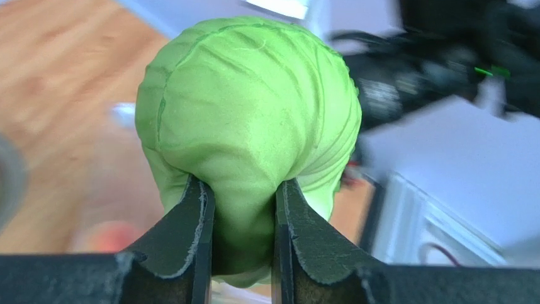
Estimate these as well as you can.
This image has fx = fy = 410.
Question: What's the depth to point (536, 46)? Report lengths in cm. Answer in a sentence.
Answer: Along the camera's viewing axis, point (536, 46) is 24.7 centimeters out.

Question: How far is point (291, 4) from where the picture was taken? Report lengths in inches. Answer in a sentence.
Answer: The distance between the lens and point (291, 4) is 10.3 inches.

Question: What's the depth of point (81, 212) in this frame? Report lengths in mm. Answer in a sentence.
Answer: From the lens, point (81, 212) is about 530 millimeters away.

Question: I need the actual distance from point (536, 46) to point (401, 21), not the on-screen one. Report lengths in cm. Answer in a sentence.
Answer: Measured point to point, point (536, 46) and point (401, 21) are 7.9 centimeters apart.

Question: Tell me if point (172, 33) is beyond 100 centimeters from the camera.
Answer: No

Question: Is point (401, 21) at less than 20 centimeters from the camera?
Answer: No

